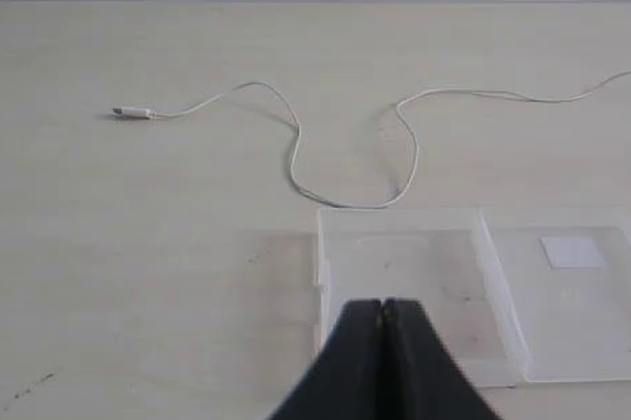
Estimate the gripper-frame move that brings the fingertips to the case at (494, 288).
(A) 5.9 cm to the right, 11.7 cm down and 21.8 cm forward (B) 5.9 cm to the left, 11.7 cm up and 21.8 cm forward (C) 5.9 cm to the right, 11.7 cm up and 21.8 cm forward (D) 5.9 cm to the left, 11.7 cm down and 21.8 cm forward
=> (A) 5.9 cm to the right, 11.7 cm down and 21.8 cm forward
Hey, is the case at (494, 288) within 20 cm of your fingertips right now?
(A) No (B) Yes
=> (A) No
